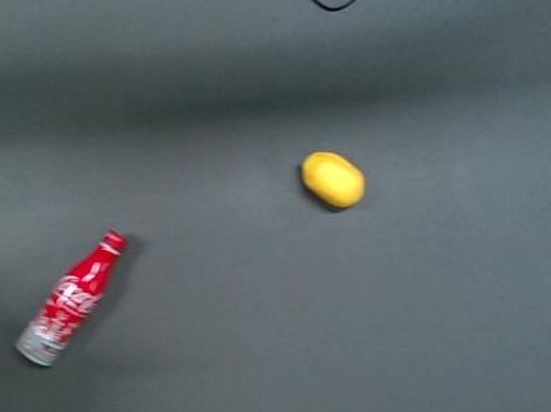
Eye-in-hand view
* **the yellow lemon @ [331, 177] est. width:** 5.5 cm
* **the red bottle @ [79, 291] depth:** 65.0 cm
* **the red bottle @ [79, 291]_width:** 5.4 cm
